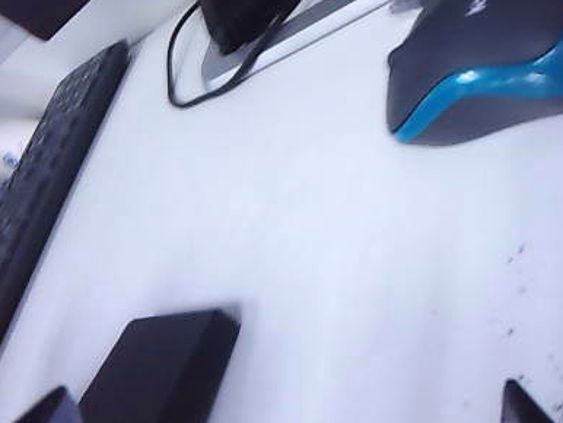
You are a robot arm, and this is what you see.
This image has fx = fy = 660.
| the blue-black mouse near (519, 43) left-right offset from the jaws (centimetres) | right: 6 |
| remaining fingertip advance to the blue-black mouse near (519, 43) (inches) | 5 |
